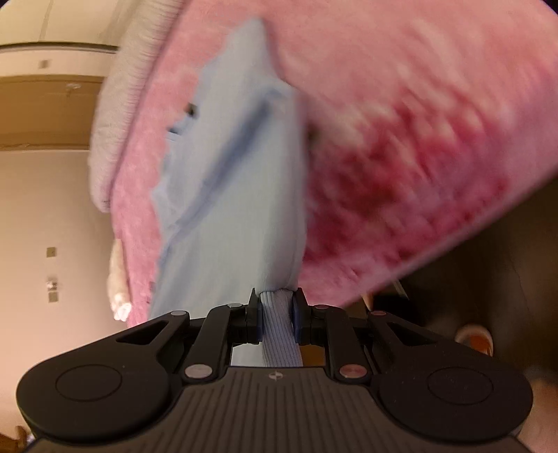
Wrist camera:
Guess how far the point at 100,314 is from the lens. In metres, please. -> 1.678
Depth of the point at 490,190 from the viewer, in metres? -> 0.165
Checking: how far is the point at 454,209 from my camera right now, in metres? -> 0.189
Tell me the distance between the camera and the point at 79,277. In metres, please. -> 1.658
From the camera, how far is the point at 489,174, in metres? -> 0.159
what depth is the point at 452,327 at
In metres, please. -> 0.664
Depth reading at the point at 64,207, in metres? -> 1.739
